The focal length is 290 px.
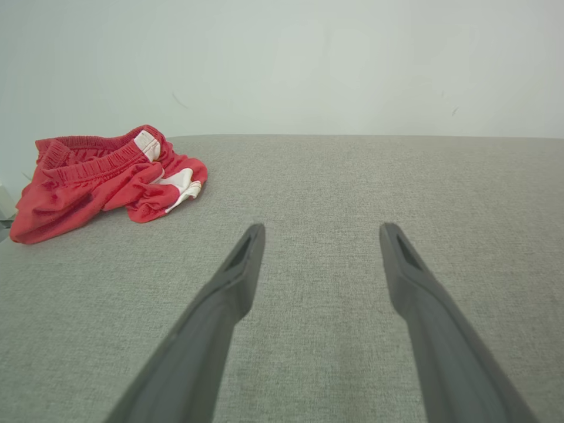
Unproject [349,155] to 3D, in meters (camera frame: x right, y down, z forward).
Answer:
(0.088, -0.072, 0.367)

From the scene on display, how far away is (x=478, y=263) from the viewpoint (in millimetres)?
202

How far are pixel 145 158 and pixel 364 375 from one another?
30.7 centimetres

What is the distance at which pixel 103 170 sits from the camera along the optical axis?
0.304 m

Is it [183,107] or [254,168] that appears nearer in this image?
[254,168]

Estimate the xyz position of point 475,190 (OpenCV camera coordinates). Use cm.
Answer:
(20.2, -2.3, 27.4)

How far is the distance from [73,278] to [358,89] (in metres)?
0.553

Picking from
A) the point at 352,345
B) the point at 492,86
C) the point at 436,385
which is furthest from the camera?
the point at 492,86

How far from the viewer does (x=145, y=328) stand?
199 millimetres

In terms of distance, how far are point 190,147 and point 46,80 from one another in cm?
45.5

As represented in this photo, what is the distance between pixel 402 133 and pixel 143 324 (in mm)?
592

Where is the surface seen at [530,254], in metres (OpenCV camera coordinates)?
(0.200, 0.034, 0.202)

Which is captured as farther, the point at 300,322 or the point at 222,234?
the point at 222,234

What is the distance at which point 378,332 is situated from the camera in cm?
17.4

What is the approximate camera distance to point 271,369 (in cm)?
16.8

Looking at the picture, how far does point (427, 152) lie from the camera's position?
367 mm

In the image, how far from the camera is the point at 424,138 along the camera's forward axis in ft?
1.391

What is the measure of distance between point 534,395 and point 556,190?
9.35 inches

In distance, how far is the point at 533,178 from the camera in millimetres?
285

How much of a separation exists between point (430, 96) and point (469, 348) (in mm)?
628

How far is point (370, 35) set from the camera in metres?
0.523

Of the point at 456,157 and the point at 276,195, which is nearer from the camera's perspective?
the point at 276,195

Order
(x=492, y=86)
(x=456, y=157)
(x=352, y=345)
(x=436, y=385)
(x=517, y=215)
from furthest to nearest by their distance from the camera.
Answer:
(x=492, y=86) → (x=456, y=157) → (x=517, y=215) → (x=352, y=345) → (x=436, y=385)
